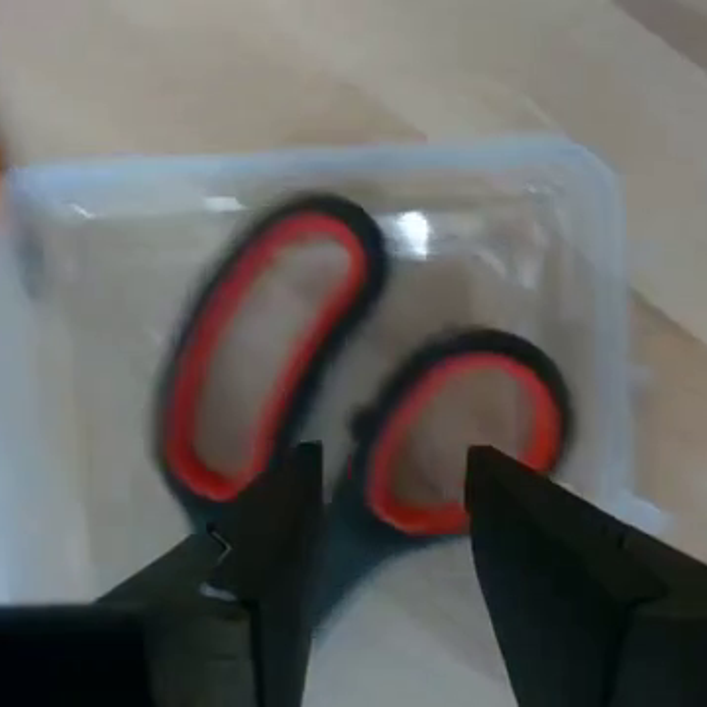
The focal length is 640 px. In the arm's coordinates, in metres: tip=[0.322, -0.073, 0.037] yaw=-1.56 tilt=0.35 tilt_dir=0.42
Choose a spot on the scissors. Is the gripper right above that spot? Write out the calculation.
Scissors: pixel (381, 527)
Going straight down, the gripper lands at: (404, 442)
Error right in the image ≈ -0.005 m
Error up in the image ≈ -0.019 m
Image right, in the arm's axes = (cos(yaw), sin(yaw)) = (cos(-1.56), sin(-1.56)) = (0.011, -1.000)
Image up, in the arm's axes = (-sin(yaw), cos(yaw)) = (1.000, 0.011)
Move = error right × image right + error up × image up = -0.005 × (0.011, -1.000) + (-0.019) × (1.000, 0.011) = (-0.019, 0.005) m
Target = tip + move = (0.322, -0.073) + (-0.019, 0.005) = (0.303, -0.068) m
Distance to move = √((-0.019)² + 0.005²) = 0.01965 m
Lined up (within 0.02 m)? 0.01965 < 0.02, so yes
